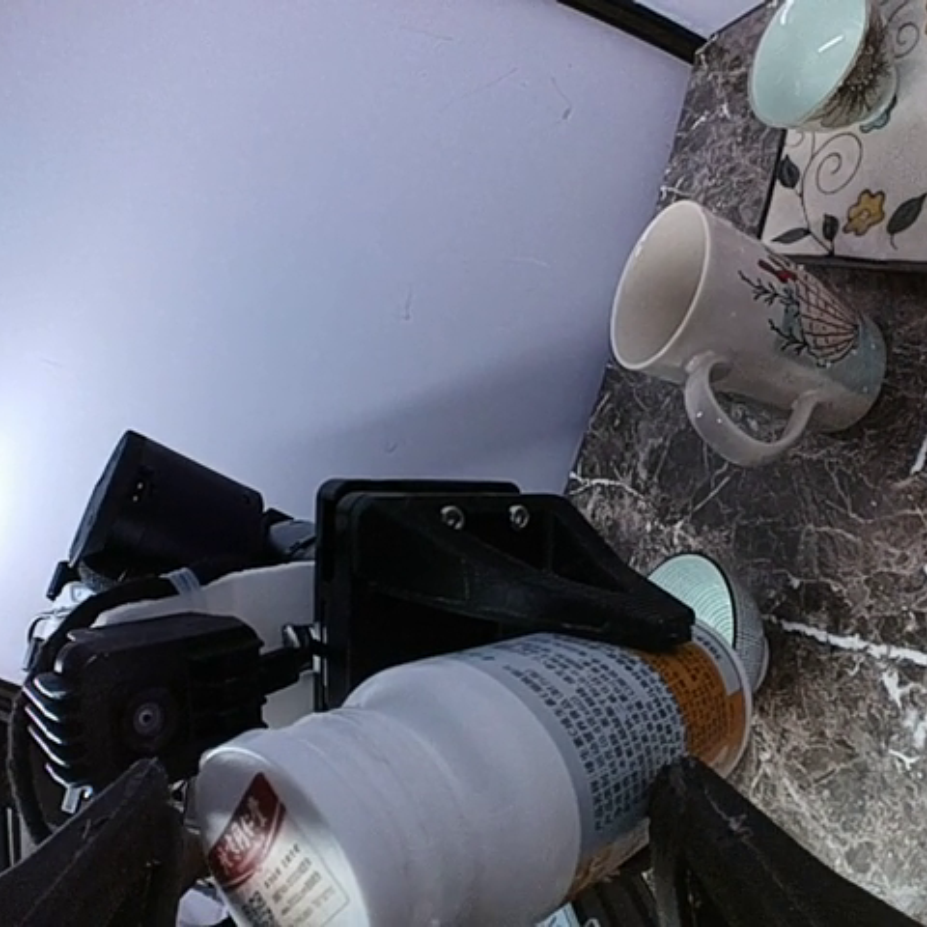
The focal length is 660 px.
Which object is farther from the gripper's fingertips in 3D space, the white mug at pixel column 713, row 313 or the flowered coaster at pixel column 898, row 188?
The flowered coaster.

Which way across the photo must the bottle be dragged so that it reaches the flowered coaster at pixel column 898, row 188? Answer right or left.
Right.

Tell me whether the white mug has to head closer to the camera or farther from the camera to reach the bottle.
Closer.

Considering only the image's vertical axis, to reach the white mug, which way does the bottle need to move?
Up.

